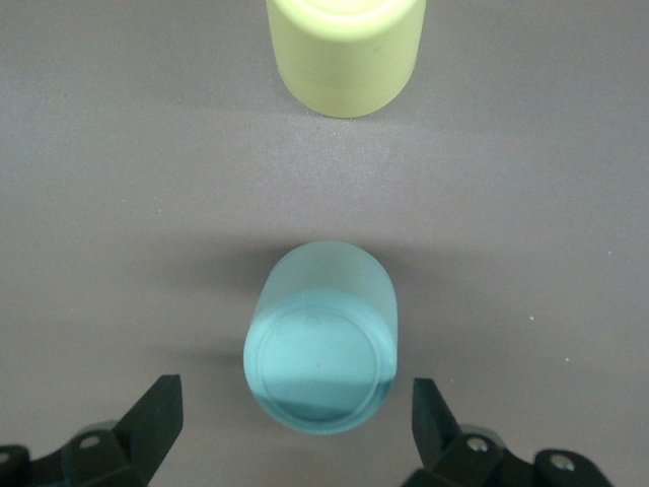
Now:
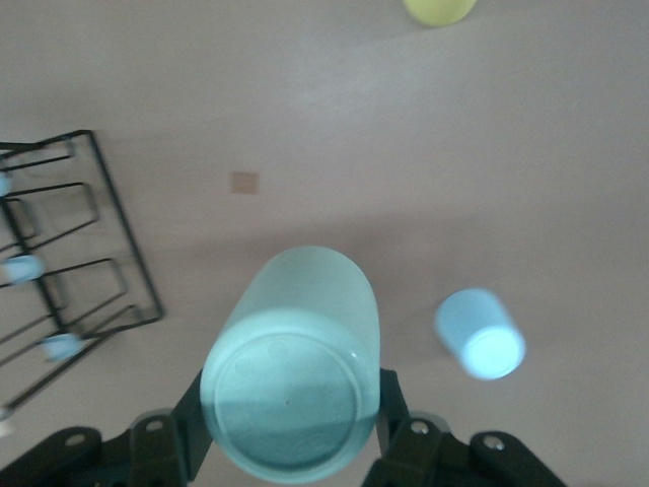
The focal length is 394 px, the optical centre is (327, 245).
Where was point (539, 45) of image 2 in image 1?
[493, 201]
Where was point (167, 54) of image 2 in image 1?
out of view
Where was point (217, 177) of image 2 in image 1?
out of view
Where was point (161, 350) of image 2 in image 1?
out of view
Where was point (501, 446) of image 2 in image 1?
on the gripper
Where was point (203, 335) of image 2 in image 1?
out of view
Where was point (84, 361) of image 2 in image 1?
out of view
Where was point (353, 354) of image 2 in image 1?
moved
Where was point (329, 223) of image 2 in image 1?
[57, 392]
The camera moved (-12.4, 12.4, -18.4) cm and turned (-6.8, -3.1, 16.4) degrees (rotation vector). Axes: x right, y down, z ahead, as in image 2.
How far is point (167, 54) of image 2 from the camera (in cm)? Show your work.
In image 1: out of view, so can't triangulate
Depth ~ 40.2 cm
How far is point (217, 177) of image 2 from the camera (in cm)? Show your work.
In image 1: out of view, so can't triangulate
Depth ~ 43.0 cm
